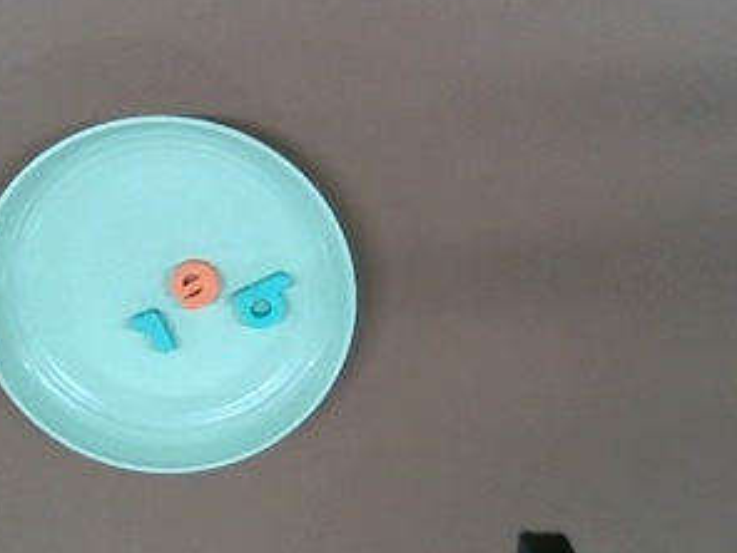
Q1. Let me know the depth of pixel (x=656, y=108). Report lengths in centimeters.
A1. 51.4 centimeters from the camera.

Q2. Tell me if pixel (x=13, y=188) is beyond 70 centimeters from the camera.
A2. no

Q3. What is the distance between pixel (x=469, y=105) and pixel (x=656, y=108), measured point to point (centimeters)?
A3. Just about 10.0 centimeters.

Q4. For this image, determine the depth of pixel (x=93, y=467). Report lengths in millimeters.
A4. Somewhere near 558 millimeters.

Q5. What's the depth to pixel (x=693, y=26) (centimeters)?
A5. Its depth is about 50.0 centimeters.

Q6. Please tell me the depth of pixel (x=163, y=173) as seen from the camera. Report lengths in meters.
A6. Approximately 0.494 meters.

